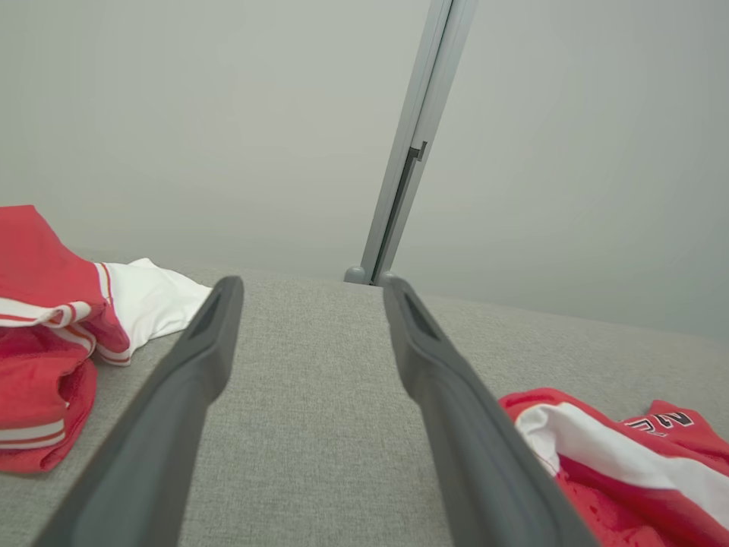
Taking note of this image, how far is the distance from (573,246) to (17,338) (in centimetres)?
86.5

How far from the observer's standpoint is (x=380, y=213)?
0.714 metres

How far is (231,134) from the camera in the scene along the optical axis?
60.6 cm

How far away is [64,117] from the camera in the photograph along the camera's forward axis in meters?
0.555

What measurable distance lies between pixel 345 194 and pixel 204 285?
0.377 m

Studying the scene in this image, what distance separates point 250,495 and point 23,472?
4.65 inches

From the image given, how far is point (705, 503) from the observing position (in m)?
0.201

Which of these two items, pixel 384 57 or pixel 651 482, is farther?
pixel 384 57

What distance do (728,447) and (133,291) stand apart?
472mm

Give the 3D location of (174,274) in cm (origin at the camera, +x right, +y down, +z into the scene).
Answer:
(-19.2, 0.2, 35.6)

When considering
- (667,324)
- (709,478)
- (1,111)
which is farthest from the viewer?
(667,324)

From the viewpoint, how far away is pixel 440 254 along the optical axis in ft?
2.524

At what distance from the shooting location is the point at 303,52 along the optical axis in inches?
22.22

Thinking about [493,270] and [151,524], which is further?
[493,270]

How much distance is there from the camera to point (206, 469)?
0.200 meters

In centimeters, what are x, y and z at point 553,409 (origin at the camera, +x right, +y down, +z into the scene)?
(9.1, 6.6, 18.9)

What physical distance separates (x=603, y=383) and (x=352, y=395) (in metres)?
0.250

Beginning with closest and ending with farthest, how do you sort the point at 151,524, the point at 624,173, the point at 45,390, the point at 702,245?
the point at 151,524 < the point at 45,390 < the point at 624,173 < the point at 702,245

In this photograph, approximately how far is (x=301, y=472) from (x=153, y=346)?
14.7 cm

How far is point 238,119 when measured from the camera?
1.959ft

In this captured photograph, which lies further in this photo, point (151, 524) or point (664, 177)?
point (664, 177)

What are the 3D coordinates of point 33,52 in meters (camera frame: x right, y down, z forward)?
(-0.521, -0.350, 0.505)

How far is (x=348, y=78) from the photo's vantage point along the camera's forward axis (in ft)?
1.941
